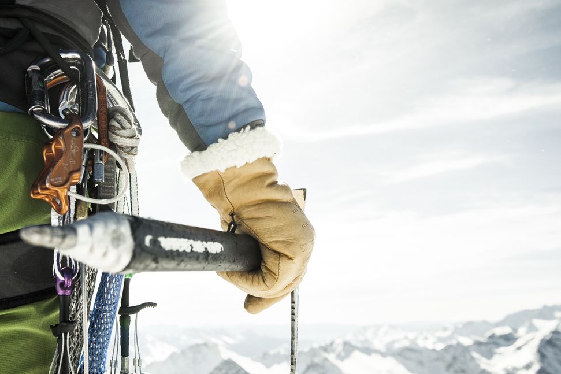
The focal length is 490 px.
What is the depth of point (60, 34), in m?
0.684
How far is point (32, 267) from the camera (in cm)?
63.4
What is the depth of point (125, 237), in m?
0.358
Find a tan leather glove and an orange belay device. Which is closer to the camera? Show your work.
Tan leather glove: pixel (259, 216), depth: about 66.8 cm
Orange belay device: pixel (60, 166), depth: about 56.5 cm
Compare the depths: 56.5 < 66.8
Closer: orange belay device
